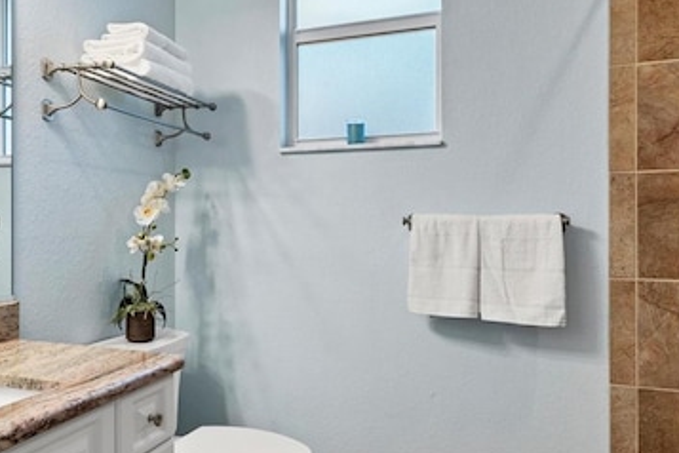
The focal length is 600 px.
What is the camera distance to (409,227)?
204cm

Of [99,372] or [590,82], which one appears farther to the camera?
[590,82]

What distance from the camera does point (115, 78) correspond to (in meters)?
1.82

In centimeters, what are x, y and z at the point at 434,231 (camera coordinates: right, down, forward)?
(30, 2, 200)

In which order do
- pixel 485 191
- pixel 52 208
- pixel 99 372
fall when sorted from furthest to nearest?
1. pixel 485 191
2. pixel 52 208
3. pixel 99 372

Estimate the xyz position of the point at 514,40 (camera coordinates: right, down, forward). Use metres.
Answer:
(0.55, -0.59, 2.01)

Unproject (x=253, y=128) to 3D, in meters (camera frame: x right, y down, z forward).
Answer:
(-0.33, -0.37, 2.26)

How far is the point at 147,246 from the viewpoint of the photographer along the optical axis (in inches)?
78.2

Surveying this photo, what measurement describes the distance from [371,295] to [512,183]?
595mm

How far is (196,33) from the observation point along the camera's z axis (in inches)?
92.6

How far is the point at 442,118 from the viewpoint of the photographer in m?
2.09

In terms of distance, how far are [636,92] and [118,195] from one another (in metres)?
1.67

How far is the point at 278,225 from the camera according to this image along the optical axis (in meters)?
2.23

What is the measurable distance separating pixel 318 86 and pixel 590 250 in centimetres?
112

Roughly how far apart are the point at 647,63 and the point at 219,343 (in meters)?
1.71

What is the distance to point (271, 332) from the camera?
223 centimetres

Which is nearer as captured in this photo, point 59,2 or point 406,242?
point 59,2

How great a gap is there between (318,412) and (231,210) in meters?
0.83

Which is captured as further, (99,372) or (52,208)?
(52,208)

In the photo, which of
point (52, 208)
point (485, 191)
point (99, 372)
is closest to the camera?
point (99, 372)

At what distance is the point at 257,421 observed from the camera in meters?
2.24

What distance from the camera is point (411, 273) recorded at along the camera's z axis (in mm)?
2000

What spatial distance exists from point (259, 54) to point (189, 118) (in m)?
0.37
